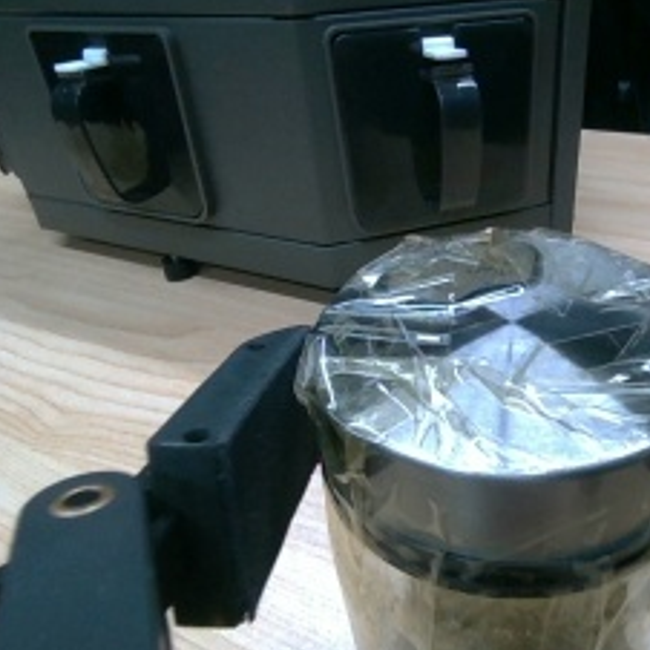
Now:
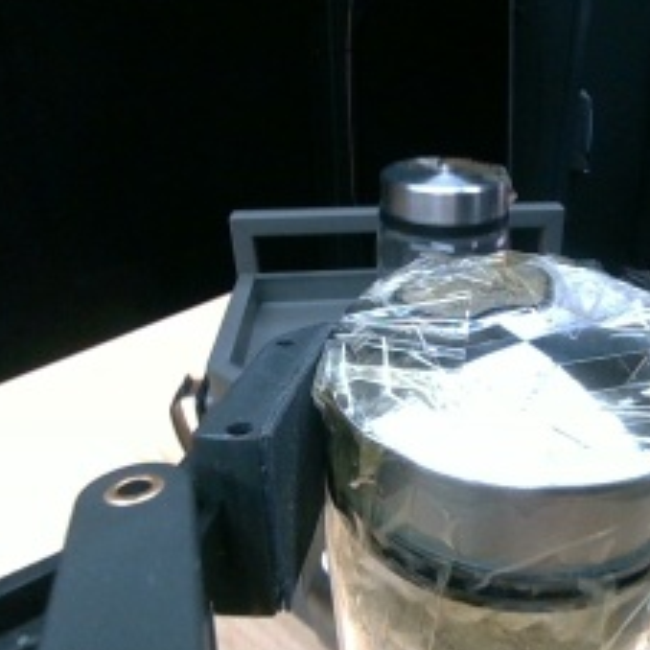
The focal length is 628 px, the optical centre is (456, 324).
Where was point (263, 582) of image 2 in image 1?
on the gripper
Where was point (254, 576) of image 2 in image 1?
on the gripper
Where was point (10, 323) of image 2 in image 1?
out of view
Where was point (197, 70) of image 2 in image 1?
out of view
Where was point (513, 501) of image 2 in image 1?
moved
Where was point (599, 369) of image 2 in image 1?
on the gripper
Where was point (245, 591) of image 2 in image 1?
on the gripper
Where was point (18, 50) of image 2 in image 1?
out of view
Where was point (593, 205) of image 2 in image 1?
hidden
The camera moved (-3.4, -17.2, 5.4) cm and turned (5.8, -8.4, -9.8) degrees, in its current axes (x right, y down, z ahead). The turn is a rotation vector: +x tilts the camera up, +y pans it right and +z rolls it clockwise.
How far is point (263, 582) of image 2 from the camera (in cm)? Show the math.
Same point in image 1: it moves with the camera, so can't triangulate
Depth ≈ 7.0 cm
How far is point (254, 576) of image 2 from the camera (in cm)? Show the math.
Same point in image 1: it moves with the camera, so can't triangulate
Depth ≈ 7.0 cm
